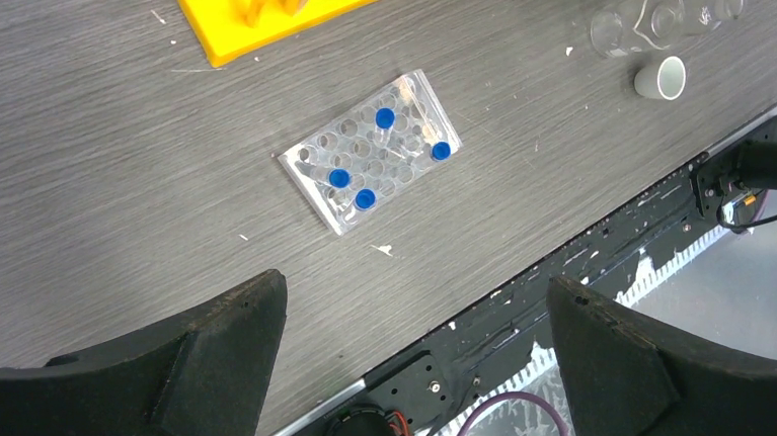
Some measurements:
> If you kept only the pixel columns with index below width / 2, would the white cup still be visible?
No
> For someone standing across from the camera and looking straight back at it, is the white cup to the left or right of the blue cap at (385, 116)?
Left
